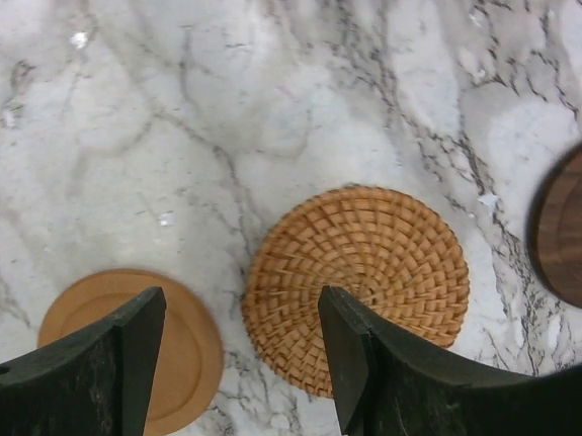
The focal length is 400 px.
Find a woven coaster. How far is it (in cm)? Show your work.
Location: (371, 242)
Opposite edges: (248, 328), (456, 239)
Apparent size = √((456 - 248)² + (328 - 239)²) = 226 px
Real size ≈ 10.5 cm
Depth = focal length × real size / apparent size = 400 × 10.5 / 226 = 18.6 cm
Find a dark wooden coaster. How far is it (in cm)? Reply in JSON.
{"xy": [556, 218], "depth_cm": 17.9}
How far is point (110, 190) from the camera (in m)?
0.18
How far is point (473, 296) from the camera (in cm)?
19.5
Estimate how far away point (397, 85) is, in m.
0.17
